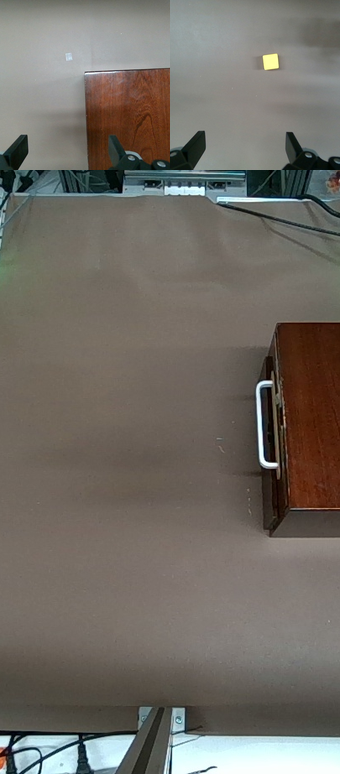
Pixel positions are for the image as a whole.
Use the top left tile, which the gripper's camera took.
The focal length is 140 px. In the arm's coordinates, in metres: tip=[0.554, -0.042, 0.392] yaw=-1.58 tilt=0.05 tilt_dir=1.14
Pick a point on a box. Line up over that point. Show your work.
Box: at (136, 117)
Going straight down, the gripper lands at: (79, 95)
Offset right in the picture ≈ 0.151 m
Offset up in the picture ≈ -0.031 m
Picture right, in the arm's axes = (cos(yaw), sin(yaw)) = (cos(-1.58), sin(-1.58)) = (-0.009, -1.000)
Picture up, in the arm's axes = (-sin(yaw), cos(yaw)) = (1.000, -0.009)
Move = offset right * picture right + offset up * picture up = 0.151 * (-0.009, -1.000) + (-0.031) * (1.000, -0.009) = (-0.032, -0.151) m
Goal = tip + move = (0.554, -0.042) + (-0.032, -0.151) = (0.522, -0.193) m
Distance to move = sqrt((-0.032)^2 + (-0.151)^2) = 0.154 m
Lined up to begin with (within 0.02 m)? 0.154 >= 0.02, so no
